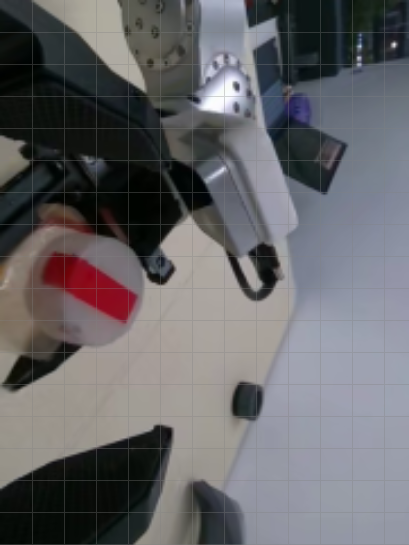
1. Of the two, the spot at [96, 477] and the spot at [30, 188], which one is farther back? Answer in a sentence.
That's the spot at [30, 188].
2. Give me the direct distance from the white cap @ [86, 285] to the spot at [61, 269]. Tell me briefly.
Around 9 millimeters.
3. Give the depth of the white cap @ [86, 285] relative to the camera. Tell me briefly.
125 millimeters, roughly.
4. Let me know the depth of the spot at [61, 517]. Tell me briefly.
About 69 millimeters.
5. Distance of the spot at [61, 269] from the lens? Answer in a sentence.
The spot at [61, 269] sits about 123 millimeters away.
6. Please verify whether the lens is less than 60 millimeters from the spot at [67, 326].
No
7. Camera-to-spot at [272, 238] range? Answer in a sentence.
Its depth is about 131 millimeters.
